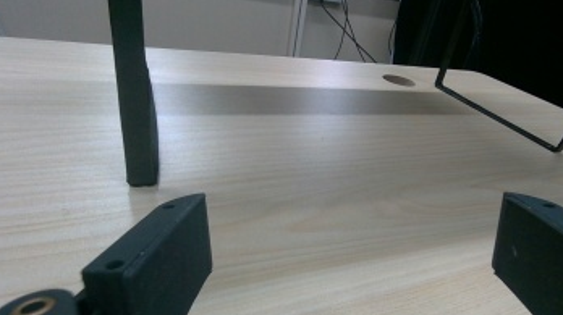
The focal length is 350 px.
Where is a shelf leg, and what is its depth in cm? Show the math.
Position in the image: (135, 96)
Endpoints: (117, 89), (150, 86)
Size in the image = √((150 − 117)² + (89 − 86)²) = 33 px
Real size ≈ 1.7 cm
Depth = focal length × real size ÷ size in the image = 350 × 1.7 ÷ 33 = 18.0 cm
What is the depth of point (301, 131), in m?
0.342
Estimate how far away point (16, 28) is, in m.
1.165
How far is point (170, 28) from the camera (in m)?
1.342
